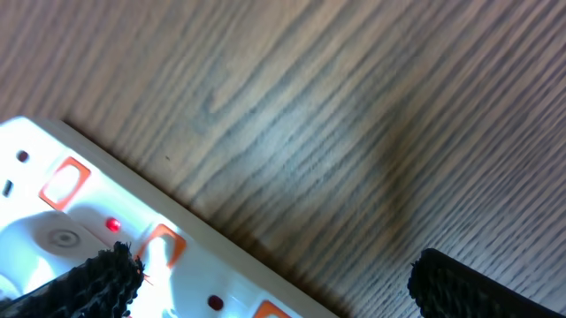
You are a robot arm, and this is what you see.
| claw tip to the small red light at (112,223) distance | 7 cm |
